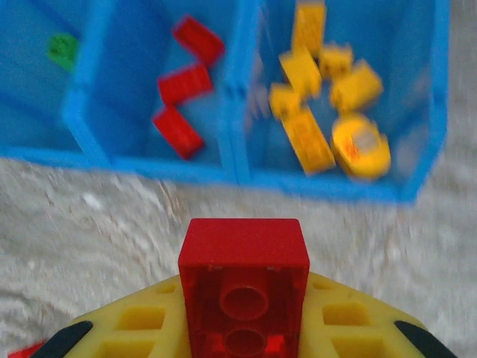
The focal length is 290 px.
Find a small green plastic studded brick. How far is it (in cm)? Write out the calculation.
Pixel: (63, 45)
Opposite edges: (59, 65), (66, 33)
Apparent size = sqrt((66 - 59)^2 + (65 - 33)^2) = 33 px
Actual size: about 4.3 cm
Depth = focal length * actual size / apparent size = 290 * 4.3 / 33 = 37.8 cm
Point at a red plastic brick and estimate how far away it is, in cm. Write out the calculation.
Pixel: (244, 268)
Opposite edges: (182, 288), (305, 288)
Apparent size = 305 - 182 = 123 px
Actual size: about 2.9 cm
Depth = focal length * actual size / apparent size = 290 * 2.9 / 123 = 6.8 cm
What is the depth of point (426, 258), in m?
0.278
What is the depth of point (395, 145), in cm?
26.5
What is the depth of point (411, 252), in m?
0.282
